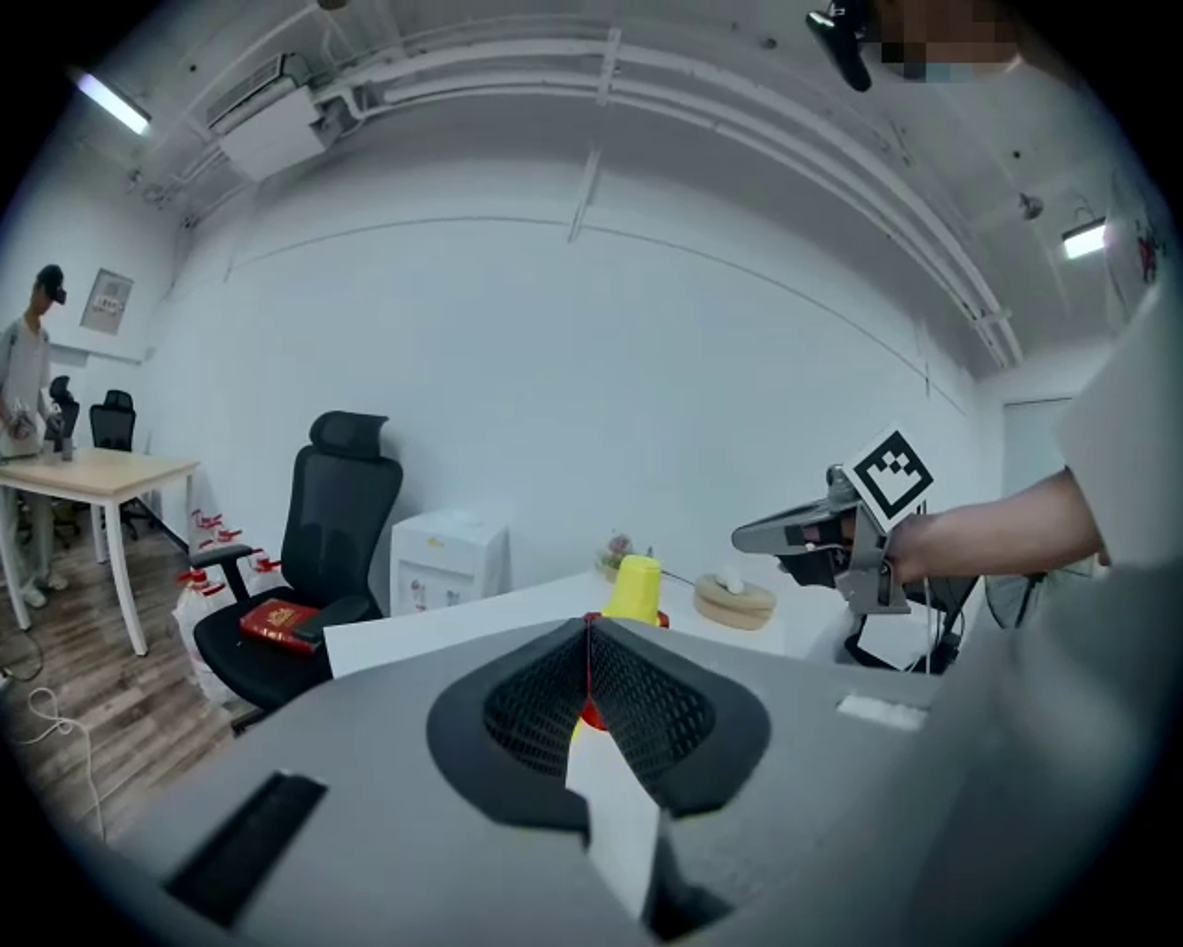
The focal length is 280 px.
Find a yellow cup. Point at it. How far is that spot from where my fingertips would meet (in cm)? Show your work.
Where the fingertips would meet: pixel (610, 603), depth ≈ 11.0 cm
Yellow cup: pixel (638, 579), depth ≈ 32.5 cm
Forward = object depth − fingertip depth = 32.5 − 11.0 = 21.5 cm
Right of the fingertips ≈ 5.0 cm
Down from the fingertips ≈ 7.4 cm
Distance = √(forward² + right² + down²) = √(21.5² + 5.0² + 7.4²) = 23.3 cm
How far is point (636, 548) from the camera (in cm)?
109.4
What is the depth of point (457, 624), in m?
0.481
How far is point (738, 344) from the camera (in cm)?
108.8
